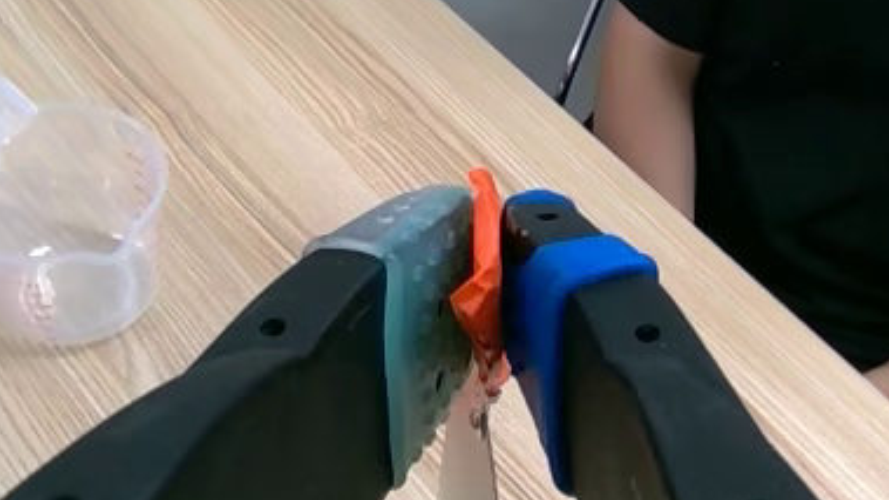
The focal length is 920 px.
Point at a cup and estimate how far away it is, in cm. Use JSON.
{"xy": [43, 196], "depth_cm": 44.7}
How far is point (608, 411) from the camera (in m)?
0.087
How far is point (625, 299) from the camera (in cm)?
9.7
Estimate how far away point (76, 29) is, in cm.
56.5
